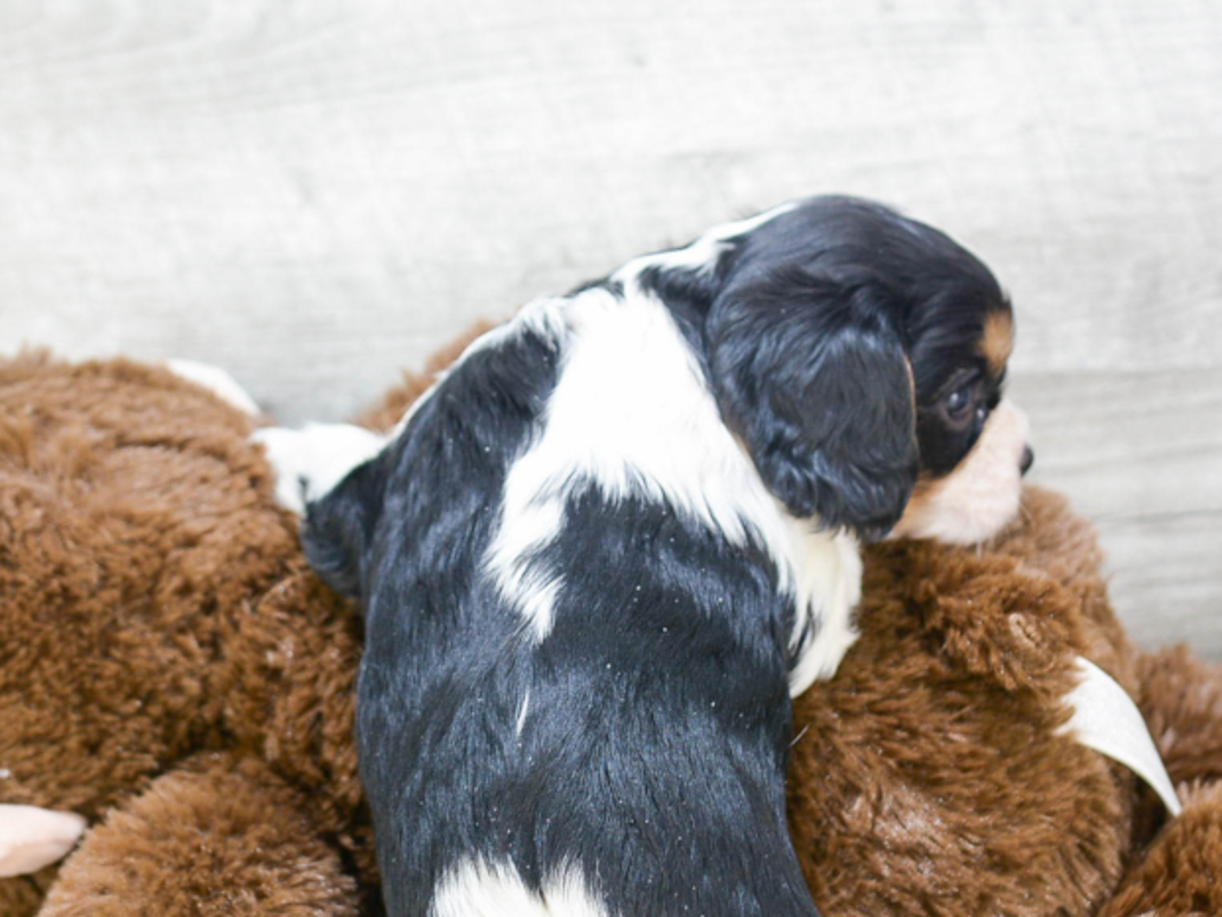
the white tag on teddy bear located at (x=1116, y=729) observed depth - 55.4 cm
